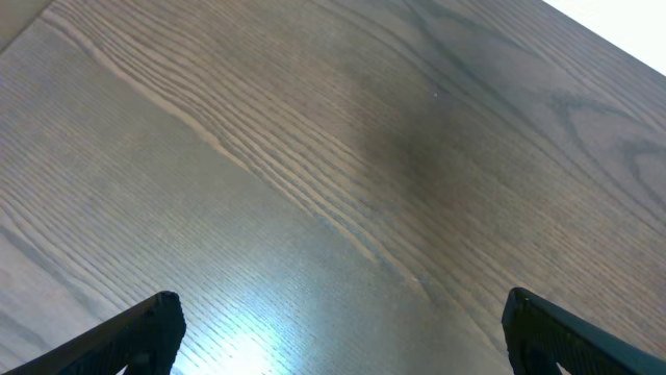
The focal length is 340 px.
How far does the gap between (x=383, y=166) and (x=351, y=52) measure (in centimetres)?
13.1

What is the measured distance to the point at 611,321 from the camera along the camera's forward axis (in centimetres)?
32.6

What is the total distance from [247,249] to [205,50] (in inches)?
8.62

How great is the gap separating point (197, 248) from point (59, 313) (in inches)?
5.58

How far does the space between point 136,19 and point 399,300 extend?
410 mm

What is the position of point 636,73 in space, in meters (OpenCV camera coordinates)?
(0.330, -0.126, 0.367)

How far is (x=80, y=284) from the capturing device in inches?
12.76

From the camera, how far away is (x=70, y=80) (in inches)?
14.08

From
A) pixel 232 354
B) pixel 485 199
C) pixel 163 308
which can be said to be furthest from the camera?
pixel 485 199

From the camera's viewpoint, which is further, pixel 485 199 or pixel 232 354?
pixel 485 199

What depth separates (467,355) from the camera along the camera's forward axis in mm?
320

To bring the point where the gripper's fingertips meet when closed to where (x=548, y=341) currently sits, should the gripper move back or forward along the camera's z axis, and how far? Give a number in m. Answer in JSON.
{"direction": "back", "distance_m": 0.018}

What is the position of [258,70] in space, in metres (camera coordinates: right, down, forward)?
(-0.083, -0.126, 0.362)

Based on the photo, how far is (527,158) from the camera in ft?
1.154

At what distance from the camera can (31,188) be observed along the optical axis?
0.338m

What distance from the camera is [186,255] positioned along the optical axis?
33.0cm

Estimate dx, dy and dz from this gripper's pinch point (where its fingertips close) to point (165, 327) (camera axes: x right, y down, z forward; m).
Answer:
(-0.044, 0.003, -0.007)

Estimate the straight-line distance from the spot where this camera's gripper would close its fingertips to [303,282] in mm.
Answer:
242

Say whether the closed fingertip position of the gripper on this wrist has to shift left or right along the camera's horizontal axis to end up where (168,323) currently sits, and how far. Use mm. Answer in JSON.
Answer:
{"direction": "left", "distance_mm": 44}

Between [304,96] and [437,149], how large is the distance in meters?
0.151

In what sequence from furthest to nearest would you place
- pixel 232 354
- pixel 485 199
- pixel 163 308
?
pixel 485 199 > pixel 232 354 > pixel 163 308

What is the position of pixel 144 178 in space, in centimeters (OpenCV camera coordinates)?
(-19.5, -0.9, 34.2)

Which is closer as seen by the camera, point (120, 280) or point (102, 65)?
point (120, 280)

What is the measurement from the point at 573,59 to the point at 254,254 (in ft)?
1.320

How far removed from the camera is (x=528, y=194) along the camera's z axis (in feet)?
1.134

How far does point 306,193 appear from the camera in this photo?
0.342 m

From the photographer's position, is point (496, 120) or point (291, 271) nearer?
point (291, 271)
